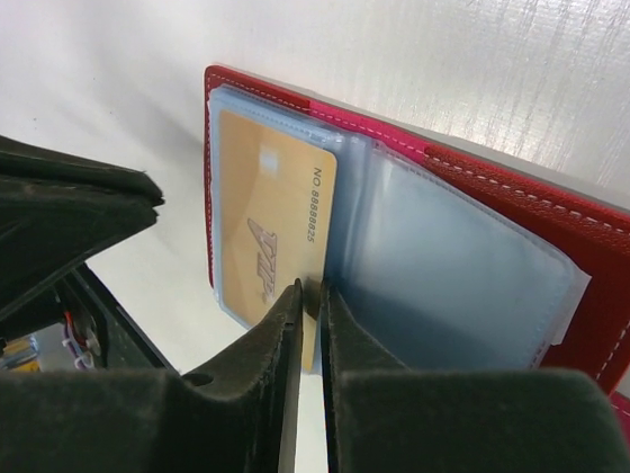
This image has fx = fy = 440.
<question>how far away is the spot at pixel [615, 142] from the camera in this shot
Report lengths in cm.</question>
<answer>about 8.4cm</answer>
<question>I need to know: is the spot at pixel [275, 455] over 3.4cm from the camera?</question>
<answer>yes</answer>
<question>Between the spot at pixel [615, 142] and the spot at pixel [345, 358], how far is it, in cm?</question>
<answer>about 6.8cm</answer>
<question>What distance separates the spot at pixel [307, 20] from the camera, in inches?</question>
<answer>about 5.2in</answer>
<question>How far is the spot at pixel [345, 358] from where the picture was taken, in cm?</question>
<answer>about 8.5cm</answer>
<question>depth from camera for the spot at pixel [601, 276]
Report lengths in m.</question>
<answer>about 0.090m</answer>
